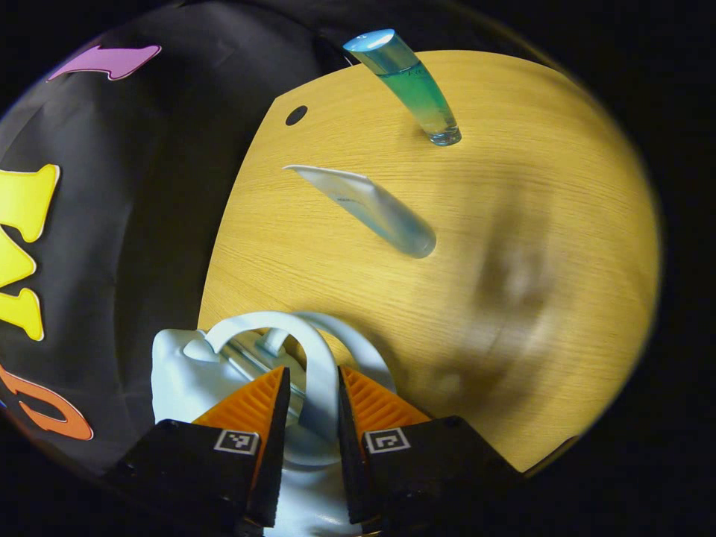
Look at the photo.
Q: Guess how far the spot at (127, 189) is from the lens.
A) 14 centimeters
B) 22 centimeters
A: B) 22 centimeters
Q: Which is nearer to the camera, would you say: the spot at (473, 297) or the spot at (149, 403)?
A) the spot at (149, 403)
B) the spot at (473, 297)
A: B) the spot at (473, 297)
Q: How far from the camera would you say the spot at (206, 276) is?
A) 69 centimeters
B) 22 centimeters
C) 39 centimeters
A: C) 39 centimeters
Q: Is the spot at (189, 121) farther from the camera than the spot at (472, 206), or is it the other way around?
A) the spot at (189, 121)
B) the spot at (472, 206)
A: A) the spot at (189, 121)
